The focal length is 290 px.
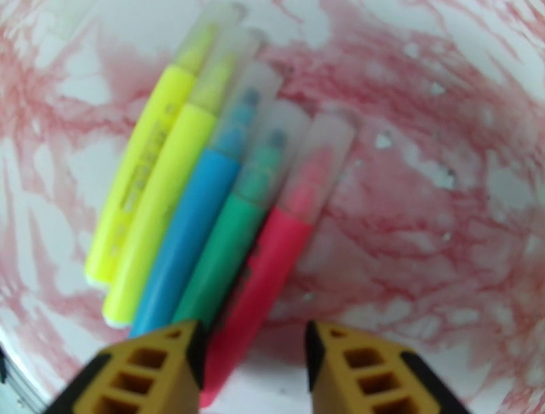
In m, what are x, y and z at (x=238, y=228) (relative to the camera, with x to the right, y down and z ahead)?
(-0.006, 0.010, 0.093)

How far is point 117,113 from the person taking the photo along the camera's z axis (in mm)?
115

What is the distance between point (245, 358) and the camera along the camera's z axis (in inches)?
4.13

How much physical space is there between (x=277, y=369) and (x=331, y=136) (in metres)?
0.10

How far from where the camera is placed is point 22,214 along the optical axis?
129 mm

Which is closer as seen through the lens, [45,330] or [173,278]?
[173,278]

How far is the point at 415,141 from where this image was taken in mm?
95

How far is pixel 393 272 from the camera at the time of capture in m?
0.10

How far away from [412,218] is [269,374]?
0.284 feet

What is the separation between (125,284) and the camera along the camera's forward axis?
0.10m

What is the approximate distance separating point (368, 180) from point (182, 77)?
0.258 feet

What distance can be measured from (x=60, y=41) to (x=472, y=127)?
0.23m

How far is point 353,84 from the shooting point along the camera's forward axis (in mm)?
99

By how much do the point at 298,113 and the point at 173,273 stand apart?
0.07m

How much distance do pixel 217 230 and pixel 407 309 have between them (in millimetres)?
80

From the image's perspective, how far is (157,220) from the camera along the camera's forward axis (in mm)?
98

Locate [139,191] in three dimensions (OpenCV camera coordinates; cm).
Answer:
(-4.4, -0.2, 9.9)

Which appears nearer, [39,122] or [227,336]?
[227,336]

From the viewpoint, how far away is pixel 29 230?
12.7 cm

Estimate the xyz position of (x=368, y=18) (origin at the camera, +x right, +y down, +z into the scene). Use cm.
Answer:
(4.8, -7.8, 9.7)

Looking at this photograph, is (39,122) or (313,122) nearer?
(313,122)
